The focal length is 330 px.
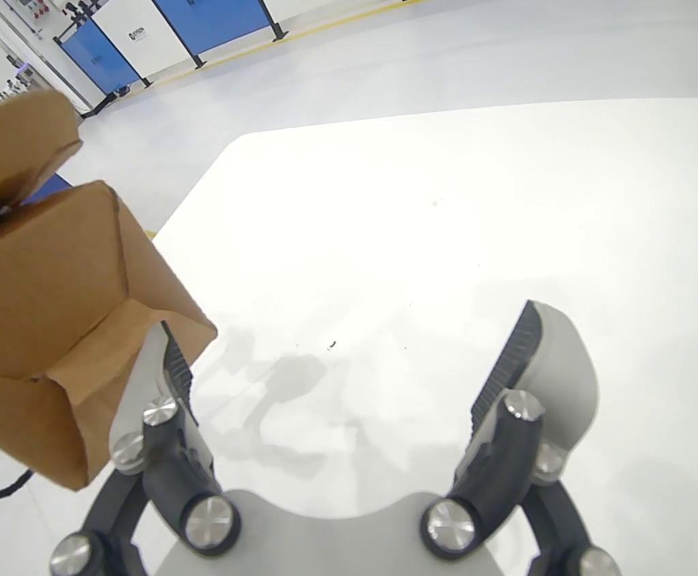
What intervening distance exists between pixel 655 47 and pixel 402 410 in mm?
2018

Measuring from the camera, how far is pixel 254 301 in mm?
421

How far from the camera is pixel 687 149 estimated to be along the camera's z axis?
33.3 cm

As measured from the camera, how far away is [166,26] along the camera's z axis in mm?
3632

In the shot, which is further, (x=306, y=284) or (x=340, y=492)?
(x=306, y=284)

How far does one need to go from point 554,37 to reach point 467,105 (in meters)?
0.59

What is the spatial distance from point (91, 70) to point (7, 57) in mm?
1261

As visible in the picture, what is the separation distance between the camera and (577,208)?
13.30 inches

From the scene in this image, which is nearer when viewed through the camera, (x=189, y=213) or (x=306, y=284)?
(x=306, y=284)

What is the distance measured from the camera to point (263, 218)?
1.689 ft

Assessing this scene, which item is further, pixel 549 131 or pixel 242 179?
pixel 242 179

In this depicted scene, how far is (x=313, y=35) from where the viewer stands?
2987 millimetres

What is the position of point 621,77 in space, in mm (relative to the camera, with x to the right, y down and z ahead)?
(1119, -863, 1362)

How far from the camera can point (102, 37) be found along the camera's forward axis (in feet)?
13.05

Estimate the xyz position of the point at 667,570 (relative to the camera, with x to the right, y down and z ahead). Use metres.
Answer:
(0.192, 0.169, 0.180)

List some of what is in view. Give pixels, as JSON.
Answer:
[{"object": "carton", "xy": [16, 312]}]

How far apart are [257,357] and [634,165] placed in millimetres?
445

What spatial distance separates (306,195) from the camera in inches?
19.98
